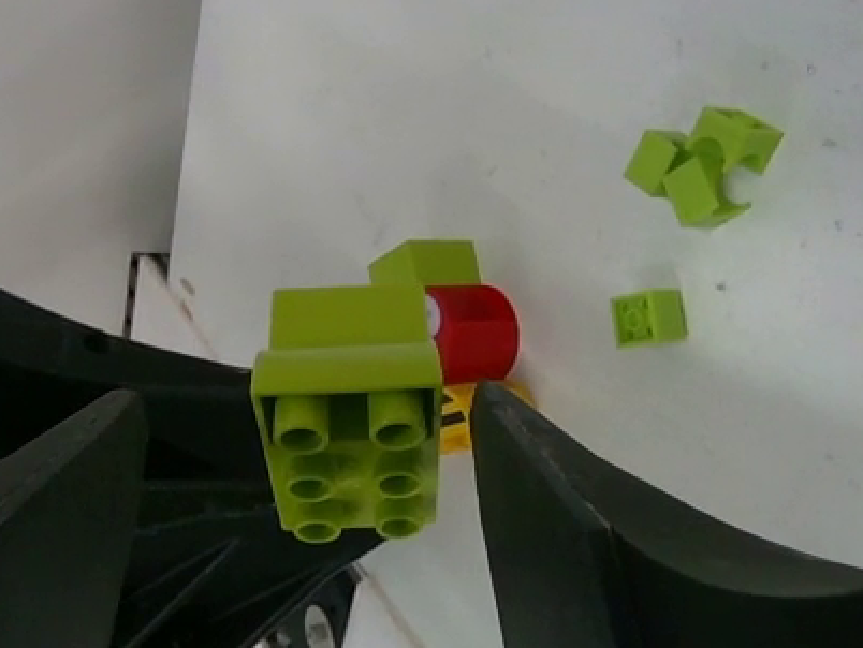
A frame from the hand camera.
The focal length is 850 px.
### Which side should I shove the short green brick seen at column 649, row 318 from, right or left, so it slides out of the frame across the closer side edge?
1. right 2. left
2

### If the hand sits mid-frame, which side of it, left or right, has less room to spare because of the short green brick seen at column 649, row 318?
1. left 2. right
2

